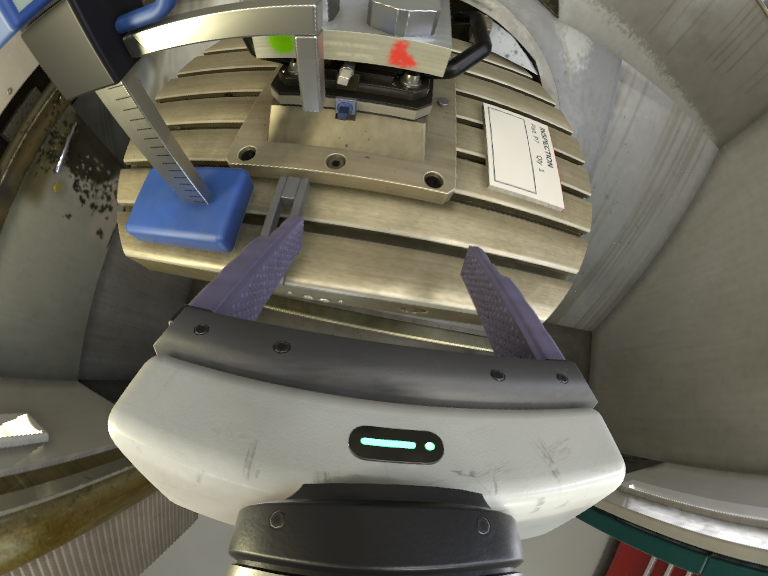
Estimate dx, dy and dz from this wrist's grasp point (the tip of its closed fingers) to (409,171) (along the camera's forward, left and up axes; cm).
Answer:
(6.6, -2.4, 8.3)

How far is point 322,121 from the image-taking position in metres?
0.252

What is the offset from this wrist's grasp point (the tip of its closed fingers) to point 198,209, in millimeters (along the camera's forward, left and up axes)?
(20, 169, 41)

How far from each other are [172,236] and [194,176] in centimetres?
6.6

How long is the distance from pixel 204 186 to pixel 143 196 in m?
0.092

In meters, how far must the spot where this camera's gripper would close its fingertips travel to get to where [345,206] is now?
0.096

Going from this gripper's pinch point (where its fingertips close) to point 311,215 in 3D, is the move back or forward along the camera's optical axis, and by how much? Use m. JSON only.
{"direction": "forward", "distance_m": 0.067}

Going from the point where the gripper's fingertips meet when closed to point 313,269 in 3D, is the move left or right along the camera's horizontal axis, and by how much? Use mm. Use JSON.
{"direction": "left", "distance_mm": 64}

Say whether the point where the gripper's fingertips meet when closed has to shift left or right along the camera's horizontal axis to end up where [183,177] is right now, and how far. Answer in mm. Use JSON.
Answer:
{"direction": "left", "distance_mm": 157}

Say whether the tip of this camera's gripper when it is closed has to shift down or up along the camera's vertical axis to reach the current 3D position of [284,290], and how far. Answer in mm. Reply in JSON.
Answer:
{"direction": "down", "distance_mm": 32}

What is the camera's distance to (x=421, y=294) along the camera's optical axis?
26.6cm

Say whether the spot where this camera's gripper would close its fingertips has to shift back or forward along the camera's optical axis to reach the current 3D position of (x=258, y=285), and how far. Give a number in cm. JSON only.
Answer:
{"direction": "back", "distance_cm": 8.0}

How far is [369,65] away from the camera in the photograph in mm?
207

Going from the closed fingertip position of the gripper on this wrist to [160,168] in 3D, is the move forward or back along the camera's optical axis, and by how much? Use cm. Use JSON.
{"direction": "back", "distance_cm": 3.6}

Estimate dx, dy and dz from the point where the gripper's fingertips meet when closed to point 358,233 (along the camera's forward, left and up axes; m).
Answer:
(0.090, 0.027, 0.025)

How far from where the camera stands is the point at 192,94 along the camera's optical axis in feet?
1.002

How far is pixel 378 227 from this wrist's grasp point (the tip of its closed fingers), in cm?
7.7

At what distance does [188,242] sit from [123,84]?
0.161m

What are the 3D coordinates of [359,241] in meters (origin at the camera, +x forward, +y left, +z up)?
(0.272, 0.023, 0.043)

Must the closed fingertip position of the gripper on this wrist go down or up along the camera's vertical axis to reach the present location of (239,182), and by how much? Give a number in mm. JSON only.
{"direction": "up", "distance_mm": 67}
